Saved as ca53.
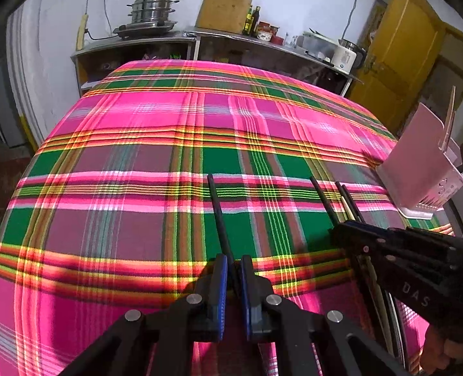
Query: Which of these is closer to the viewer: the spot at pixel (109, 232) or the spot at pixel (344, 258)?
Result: The spot at pixel (109, 232)
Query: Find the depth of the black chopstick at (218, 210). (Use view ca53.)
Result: Around 15 centimeters
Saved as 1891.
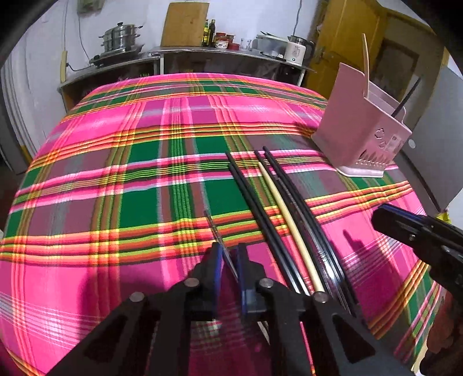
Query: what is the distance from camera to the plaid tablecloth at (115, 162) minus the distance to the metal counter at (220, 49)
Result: Around -72 centimeters
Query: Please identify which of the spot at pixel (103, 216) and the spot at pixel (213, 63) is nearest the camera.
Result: The spot at pixel (103, 216)
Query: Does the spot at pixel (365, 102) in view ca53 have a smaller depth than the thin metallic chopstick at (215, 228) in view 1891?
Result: No
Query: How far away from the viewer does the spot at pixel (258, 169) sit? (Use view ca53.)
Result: Around 19 centimeters
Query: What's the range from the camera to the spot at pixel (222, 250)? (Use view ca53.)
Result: Around 13 centimeters
